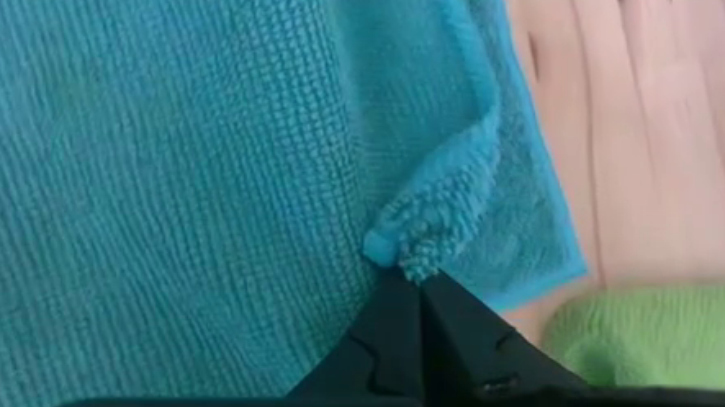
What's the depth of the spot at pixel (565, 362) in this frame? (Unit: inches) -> about 5.8 in
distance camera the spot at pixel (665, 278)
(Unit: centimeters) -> about 16.9 cm
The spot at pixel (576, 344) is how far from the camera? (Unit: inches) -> about 5.9 in
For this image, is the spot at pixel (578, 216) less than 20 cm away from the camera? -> yep
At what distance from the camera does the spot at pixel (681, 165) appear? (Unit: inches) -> about 6.8 in
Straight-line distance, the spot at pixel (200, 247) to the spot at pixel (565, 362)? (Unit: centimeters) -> about 10.3 cm
